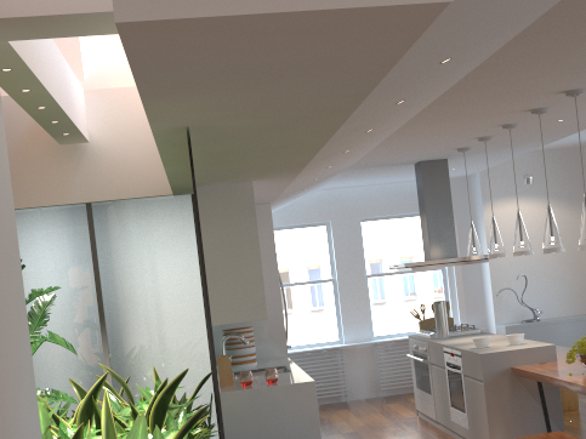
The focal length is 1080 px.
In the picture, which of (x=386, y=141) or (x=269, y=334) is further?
(x=269, y=334)

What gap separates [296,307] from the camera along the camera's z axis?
12855mm

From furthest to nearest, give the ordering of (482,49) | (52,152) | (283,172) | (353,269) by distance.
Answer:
(353,269) > (52,152) > (283,172) > (482,49)

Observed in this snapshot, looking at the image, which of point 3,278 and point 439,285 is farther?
point 439,285

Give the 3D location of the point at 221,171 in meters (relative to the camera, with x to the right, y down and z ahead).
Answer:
(-0.44, -0.29, 6.82)

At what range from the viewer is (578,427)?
898cm

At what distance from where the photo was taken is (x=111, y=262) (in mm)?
8228

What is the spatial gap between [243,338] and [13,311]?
16.3ft

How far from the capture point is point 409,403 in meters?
11.9

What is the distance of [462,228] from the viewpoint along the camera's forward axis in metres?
12.9

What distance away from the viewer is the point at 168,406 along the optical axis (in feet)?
21.4

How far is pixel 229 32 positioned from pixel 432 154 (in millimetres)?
6875

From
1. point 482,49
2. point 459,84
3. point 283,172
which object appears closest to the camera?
point 482,49

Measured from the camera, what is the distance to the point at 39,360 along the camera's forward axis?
815 centimetres

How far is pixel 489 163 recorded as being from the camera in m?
11.3

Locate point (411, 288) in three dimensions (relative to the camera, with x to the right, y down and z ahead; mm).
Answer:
(1441, 829, 12980)

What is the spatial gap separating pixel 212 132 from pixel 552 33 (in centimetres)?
160

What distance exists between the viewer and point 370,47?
11.2ft

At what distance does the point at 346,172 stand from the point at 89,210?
3.27 meters

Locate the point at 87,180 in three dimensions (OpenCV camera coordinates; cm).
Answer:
(-149, -28, 816)

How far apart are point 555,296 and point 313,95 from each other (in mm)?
8876

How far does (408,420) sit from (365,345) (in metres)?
2.25
